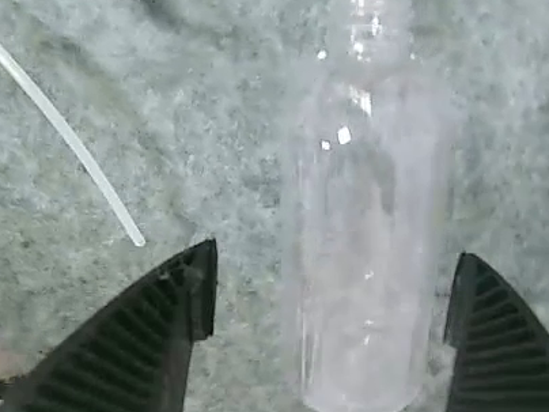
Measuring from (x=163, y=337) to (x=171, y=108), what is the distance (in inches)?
3.48

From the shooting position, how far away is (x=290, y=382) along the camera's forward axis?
227mm

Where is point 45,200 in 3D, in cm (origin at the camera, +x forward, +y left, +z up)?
(19.3, 7.1, 0.2)

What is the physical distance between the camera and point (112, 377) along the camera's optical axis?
0.305ft

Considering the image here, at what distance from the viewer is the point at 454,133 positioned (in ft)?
0.585

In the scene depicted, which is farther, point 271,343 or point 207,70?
point 271,343

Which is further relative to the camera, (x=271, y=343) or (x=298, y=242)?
(x=271, y=343)

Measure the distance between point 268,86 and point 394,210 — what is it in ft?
0.178

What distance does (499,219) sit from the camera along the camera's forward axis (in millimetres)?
193

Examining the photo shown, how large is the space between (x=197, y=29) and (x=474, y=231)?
106mm

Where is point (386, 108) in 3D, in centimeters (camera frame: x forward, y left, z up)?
(17.3, -3.2, 2.8)

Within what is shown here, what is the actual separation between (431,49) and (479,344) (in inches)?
3.57

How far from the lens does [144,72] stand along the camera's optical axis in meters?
0.170

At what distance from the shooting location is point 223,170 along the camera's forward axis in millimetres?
185

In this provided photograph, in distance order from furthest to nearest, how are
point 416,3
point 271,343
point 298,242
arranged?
point 271,343 → point 298,242 → point 416,3

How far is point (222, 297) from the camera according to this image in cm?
20.9

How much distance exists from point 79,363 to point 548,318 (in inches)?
6.54

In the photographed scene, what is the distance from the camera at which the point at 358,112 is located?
0.566ft

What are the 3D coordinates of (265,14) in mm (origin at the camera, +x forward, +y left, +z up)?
(162, 2, 52)

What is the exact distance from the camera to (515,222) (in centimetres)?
19.3

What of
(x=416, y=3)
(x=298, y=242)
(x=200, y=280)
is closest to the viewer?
(x=200, y=280)

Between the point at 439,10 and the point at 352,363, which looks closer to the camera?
the point at 439,10

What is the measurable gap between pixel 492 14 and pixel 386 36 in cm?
2.9
